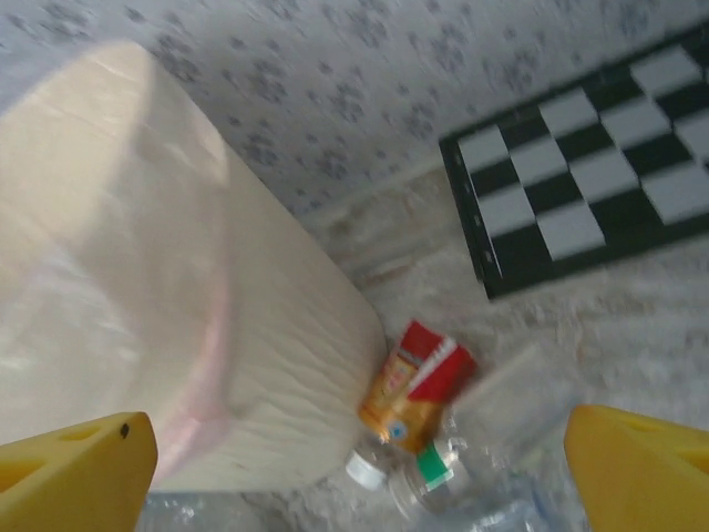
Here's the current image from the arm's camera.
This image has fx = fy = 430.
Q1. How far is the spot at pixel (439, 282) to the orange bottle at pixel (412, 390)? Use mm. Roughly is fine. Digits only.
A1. 132

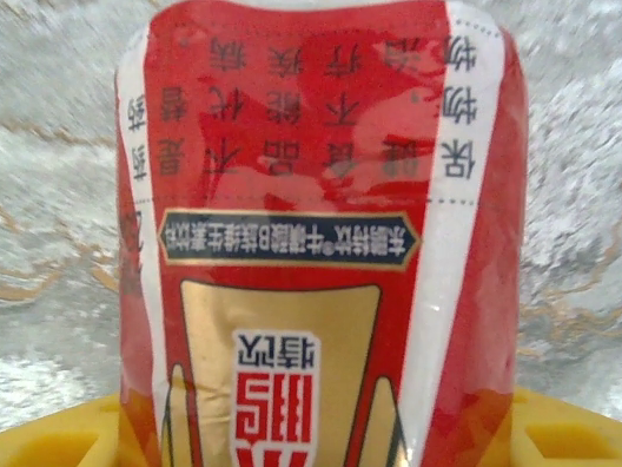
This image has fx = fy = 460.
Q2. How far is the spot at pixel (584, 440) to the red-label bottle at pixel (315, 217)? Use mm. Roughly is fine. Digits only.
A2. 55

